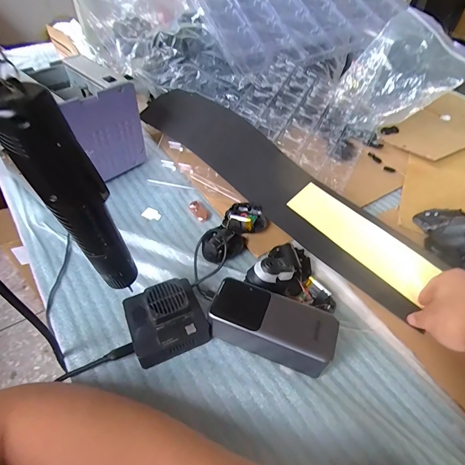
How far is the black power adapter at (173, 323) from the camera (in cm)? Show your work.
Opposite edges: (130, 335), (200, 305)
True size ≈ 8.3 cm
Size in pixels = √((200 − 130)² + (335 − 305)²) = 76 px
Focal length ≈ 310 px
Depth = focal length × true size / size in pixels = 310 × 8.3 / 76 = 33.9 cm
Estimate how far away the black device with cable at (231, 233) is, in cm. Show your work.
Opposite edges: (205, 259), (260, 206)
True size ≈ 10.6 cm
Size in pixels = √((260 − 205)² + (259 − 206)²) = 76 px
Depth = focal length × true size / size in pixels = 310 × 10.6 / 76 = 43.2 cm
